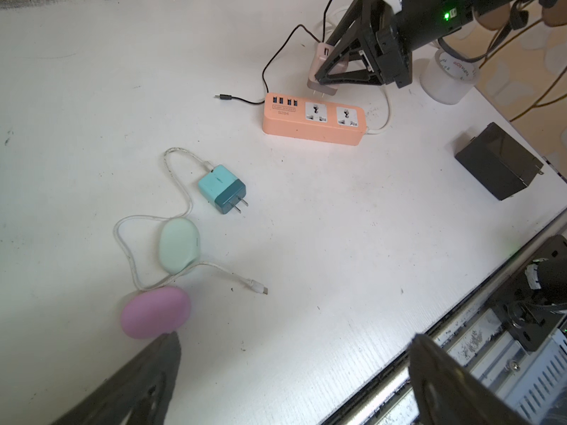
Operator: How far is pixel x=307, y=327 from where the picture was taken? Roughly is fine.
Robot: I'd say 27 centimeters.
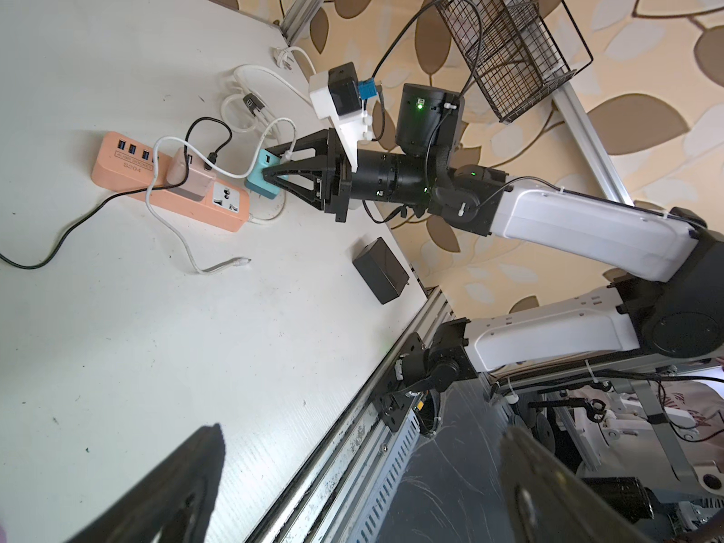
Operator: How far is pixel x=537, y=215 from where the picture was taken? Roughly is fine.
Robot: I'd say 33 centimeters.
